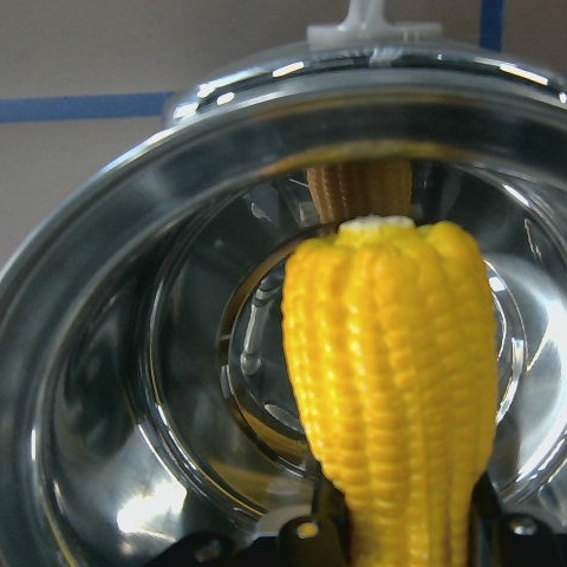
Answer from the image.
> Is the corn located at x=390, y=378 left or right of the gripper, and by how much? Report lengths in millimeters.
Left by 5 mm
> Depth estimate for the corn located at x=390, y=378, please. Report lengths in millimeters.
117 mm
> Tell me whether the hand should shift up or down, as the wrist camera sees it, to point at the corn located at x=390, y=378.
Up
